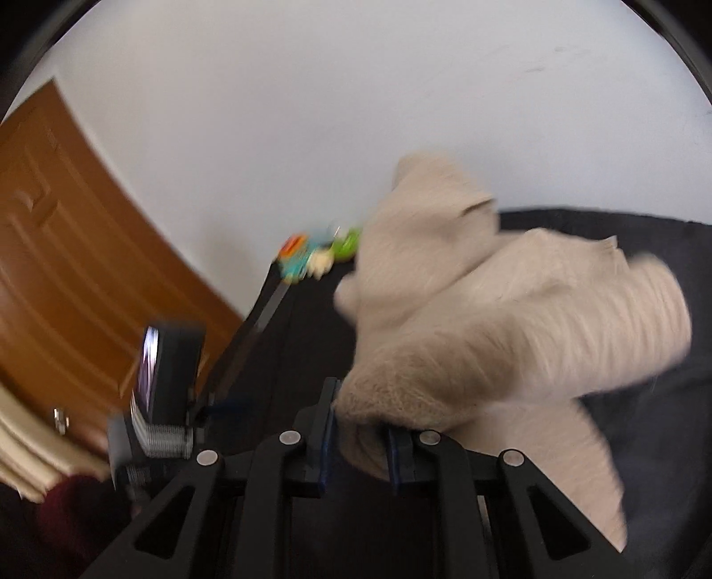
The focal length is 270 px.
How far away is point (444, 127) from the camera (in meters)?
0.315

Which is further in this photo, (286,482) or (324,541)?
(324,541)

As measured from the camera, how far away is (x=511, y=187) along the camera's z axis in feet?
1.142

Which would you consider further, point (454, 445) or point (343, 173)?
point (343, 173)

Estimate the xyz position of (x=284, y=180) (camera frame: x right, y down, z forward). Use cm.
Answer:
(-13.1, -22.5, 44.1)

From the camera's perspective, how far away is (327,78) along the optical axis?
284mm

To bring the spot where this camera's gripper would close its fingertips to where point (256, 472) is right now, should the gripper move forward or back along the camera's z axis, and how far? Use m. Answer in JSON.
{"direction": "back", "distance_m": 0.069}

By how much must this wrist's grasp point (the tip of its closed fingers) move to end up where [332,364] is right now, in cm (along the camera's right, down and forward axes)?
(-3.0, 2.8, 17.8)

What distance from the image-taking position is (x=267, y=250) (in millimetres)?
582

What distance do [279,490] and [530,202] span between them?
457mm

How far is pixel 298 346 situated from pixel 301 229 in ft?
0.870

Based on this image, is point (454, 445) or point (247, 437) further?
point (247, 437)

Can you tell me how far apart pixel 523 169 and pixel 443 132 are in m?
0.133

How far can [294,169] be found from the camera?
419 mm

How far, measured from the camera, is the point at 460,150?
336mm

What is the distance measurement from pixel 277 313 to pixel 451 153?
1.184 ft

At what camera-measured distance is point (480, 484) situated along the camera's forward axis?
0.061m

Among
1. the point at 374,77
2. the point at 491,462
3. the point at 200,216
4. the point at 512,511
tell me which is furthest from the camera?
the point at 200,216

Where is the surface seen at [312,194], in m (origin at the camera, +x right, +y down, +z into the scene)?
(-0.081, -0.199, 0.454)

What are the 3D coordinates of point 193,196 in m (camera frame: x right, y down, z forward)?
(-0.365, -0.247, 0.496)

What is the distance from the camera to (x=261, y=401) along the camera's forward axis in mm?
322

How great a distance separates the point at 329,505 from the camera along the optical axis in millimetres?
201

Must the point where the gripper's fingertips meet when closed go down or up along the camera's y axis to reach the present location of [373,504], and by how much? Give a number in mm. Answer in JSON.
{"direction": "down", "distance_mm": 127}

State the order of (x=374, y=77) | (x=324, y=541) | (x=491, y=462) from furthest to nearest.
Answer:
(x=374, y=77)
(x=324, y=541)
(x=491, y=462)

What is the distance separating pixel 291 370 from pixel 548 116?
49.8cm

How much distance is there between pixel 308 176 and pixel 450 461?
1.514 feet

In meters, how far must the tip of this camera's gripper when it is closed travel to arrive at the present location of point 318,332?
0.228
